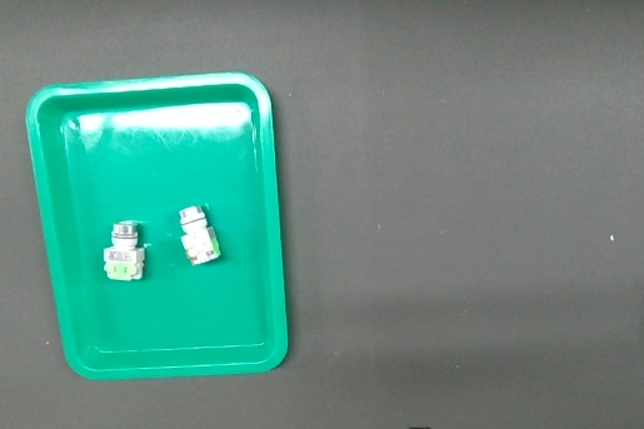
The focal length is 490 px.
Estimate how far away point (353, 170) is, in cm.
54.6
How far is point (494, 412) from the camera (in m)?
0.602
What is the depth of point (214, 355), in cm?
58.0
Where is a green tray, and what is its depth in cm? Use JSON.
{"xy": [138, 150], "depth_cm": 54.6}
